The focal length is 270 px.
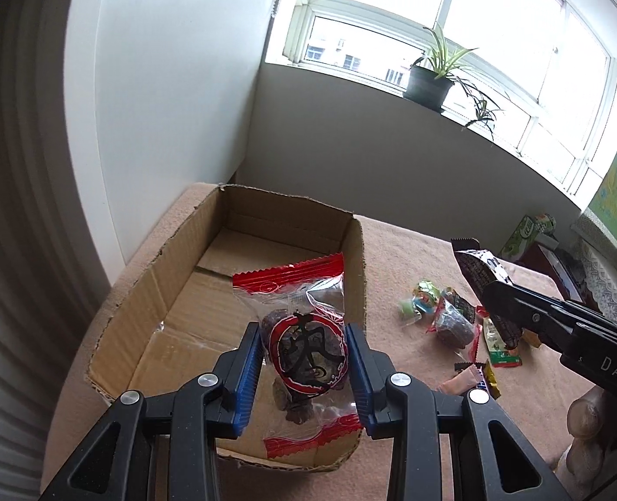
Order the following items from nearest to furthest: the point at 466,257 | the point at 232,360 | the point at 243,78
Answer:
the point at 232,360 → the point at 466,257 → the point at 243,78

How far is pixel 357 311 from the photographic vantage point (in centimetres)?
20.5

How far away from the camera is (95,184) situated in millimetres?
167

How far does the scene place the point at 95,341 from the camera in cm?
17.4

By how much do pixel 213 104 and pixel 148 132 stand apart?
0.215 meters

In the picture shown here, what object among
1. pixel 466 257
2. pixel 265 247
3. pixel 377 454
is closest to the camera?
pixel 466 257

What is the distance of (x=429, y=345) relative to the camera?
0.260m

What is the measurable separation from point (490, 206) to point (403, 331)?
2.819 ft

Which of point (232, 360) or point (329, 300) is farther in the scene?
point (329, 300)

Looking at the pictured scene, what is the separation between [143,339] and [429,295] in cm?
30.3

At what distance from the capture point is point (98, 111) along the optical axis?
144mm

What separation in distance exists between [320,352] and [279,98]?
75.2 cm

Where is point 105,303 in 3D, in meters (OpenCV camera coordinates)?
(-0.201, 0.051, 0.204)

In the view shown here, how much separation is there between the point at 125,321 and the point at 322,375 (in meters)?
0.146

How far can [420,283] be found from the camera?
0.306 meters

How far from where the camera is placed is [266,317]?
10.0 centimetres

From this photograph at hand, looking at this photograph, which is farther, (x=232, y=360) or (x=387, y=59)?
(x=387, y=59)

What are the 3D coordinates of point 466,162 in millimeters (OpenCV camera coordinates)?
(525, -297, 745)

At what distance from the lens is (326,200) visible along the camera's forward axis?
873 millimetres

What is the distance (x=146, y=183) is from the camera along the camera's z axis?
270 mm

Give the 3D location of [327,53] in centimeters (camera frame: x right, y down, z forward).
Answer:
(10.8, -107.8, 116.0)

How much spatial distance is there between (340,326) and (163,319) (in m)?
0.180

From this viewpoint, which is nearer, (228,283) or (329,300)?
(329,300)
